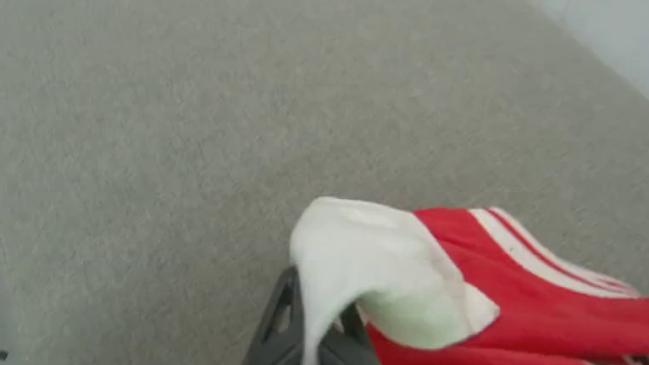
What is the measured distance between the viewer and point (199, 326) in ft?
0.61

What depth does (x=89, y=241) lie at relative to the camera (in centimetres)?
20.7

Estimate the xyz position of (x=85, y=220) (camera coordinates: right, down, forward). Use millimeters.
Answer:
(-126, 20, 214)

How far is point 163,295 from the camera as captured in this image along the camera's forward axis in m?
0.19

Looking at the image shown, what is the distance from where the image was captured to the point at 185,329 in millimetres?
184

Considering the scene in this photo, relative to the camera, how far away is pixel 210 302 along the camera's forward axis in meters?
0.19

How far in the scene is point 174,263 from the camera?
20.0cm

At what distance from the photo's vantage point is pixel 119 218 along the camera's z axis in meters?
0.21

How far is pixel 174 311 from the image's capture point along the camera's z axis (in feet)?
0.62
